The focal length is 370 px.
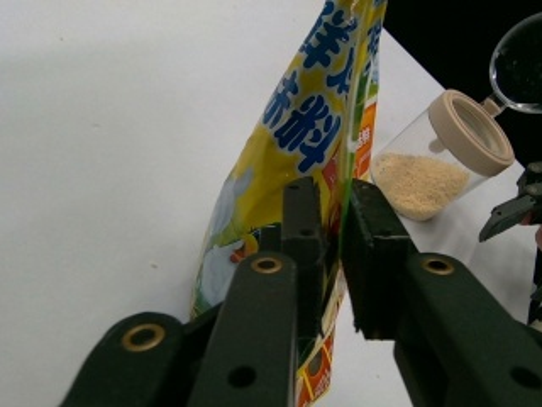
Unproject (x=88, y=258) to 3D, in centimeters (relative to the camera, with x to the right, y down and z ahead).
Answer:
(-8.9, 2.7, 18.5)

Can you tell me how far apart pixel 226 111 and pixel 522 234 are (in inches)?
15.04

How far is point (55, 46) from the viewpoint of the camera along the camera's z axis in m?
0.24

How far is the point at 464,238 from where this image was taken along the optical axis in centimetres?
36.4

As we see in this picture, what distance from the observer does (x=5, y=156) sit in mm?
193

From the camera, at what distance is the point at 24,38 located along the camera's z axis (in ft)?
0.78

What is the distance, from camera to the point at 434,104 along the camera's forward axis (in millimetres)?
290

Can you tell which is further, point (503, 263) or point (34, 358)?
point (503, 263)

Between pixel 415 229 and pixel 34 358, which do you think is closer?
pixel 34 358

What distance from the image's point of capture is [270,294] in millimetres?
63

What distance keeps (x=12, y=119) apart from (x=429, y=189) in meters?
0.29

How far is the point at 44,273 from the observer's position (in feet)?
0.57

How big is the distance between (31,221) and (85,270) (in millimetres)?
35

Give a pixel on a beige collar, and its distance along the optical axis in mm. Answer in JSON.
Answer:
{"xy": [456, 131], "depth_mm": 266}

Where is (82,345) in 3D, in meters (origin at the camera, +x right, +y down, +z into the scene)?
(-0.082, 0.062, 0.164)

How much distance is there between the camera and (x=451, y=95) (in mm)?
293

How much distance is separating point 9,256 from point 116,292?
1.87 inches

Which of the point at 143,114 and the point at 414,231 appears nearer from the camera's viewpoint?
the point at 143,114
